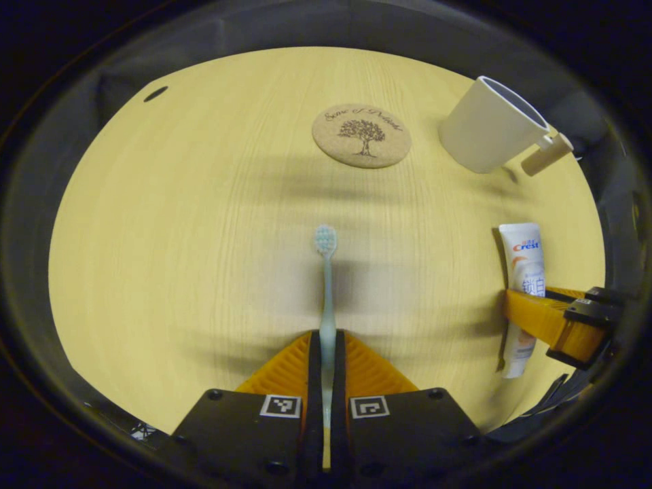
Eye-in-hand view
estimated depth of the point at [307, 278]: 13.4 centimeters
distance from the point at [237, 308] to the bench @ [178, 259]: 6.1 centimeters
the bench @ [178, 259] z-depth: 13.1 centimeters
the toothbrush @ [326, 285] z-depth: 13.2 centimeters
spatial distance the point at [434, 376] to the toothbrush @ [326, 285]: 12.3 centimeters
distance the point at [307, 278] to the point at [394, 157]: 12.1 centimeters
